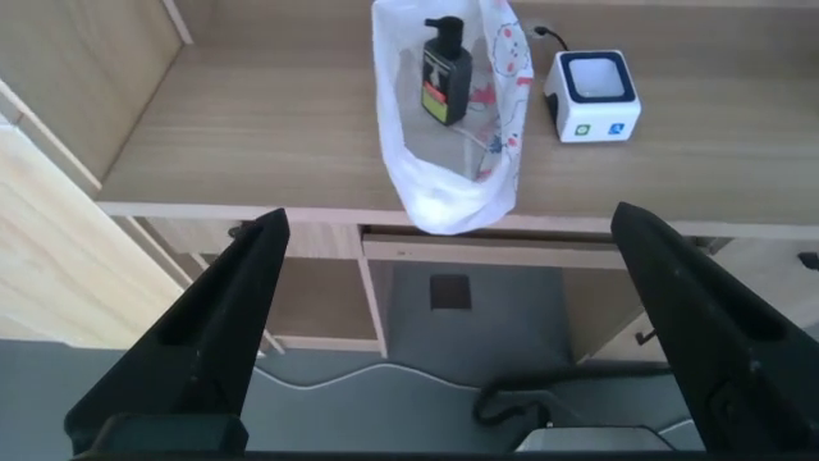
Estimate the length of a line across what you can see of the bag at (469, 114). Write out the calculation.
Actual size ≈ 16.6 cm
Opposite edges: (378, 119), (525, 111)
Apparent size = √((525 - 378)² + (119 - 111)²) = 147 px
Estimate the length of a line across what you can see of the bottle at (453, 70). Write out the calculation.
Actual size ≈ 6.2 cm
Opposite edges: (422, 69), (471, 72)
Apparent size = √((471 - 422)² + (72 - 69)²) = 49 px
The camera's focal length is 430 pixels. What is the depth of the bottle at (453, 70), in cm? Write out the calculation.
Depth = focal length · actual size / apparent size = 430 · 6.2 / 49 = 54.4 cm
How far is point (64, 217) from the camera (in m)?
0.567
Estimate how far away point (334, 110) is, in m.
0.597
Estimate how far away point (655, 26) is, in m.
0.708
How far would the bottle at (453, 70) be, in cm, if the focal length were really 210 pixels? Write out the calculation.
Depth = focal length · actual size / apparent size = 210 · 6.2 / 49 = 26.6 cm
